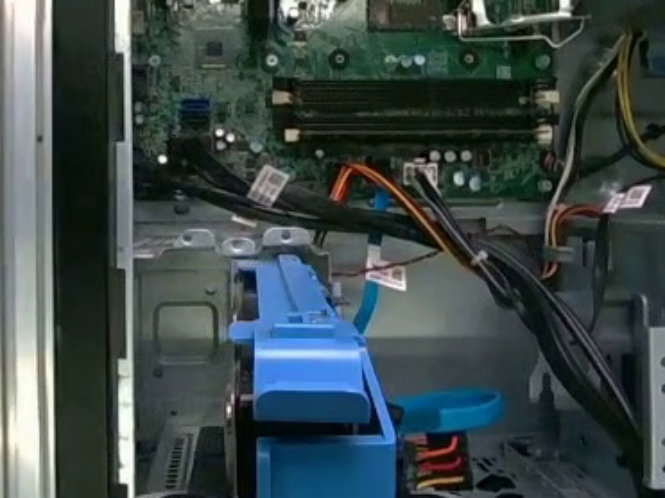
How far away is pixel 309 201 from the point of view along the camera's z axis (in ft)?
1.123

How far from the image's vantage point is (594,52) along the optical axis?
436 millimetres

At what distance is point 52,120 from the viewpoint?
23.4cm

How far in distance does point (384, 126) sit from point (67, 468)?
244 millimetres

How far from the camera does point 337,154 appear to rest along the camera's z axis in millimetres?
403

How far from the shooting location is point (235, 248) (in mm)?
264

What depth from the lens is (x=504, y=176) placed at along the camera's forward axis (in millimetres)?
424

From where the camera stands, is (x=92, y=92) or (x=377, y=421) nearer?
(x=377, y=421)

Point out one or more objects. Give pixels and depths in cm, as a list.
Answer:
- blue-framed silver disk (303, 466): 11.4 cm
- case wall (83, 108): 23.5 cm

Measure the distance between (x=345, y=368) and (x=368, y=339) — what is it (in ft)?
1.048

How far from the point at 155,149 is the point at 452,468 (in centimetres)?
22.6

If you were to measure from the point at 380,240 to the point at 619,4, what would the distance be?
0.170 meters

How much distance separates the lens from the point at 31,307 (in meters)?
0.406

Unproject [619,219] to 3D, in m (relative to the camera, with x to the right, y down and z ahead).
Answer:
(0.137, -0.015, 0.360)

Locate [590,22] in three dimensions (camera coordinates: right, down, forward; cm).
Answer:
(14.0, -12.4, 39.5)

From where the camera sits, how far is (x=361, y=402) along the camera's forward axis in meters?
0.115

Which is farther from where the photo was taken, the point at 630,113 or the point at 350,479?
the point at 630,113
